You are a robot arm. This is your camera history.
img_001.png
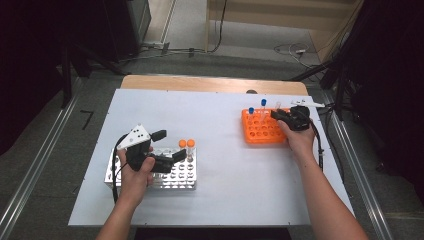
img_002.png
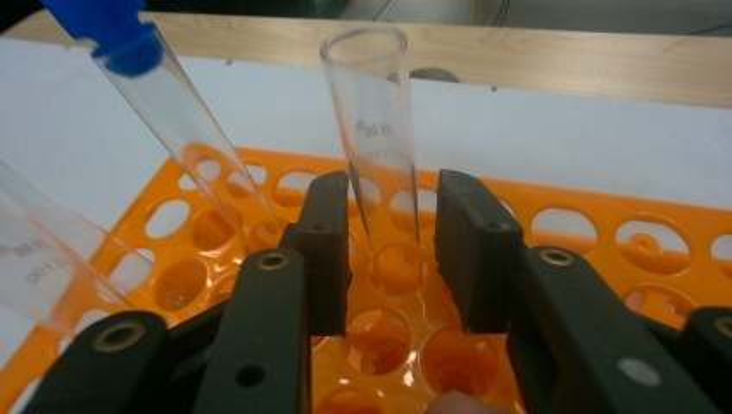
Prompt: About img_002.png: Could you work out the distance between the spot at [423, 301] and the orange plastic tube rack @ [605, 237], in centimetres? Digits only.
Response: 5.6

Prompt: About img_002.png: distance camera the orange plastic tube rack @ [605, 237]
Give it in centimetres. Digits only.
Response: 10.7

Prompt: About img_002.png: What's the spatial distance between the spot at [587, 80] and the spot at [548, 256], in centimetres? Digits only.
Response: 22.1

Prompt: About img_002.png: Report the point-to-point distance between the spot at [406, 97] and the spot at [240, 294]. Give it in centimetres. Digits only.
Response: 4.5

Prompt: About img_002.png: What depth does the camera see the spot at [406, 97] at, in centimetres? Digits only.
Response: 6.8

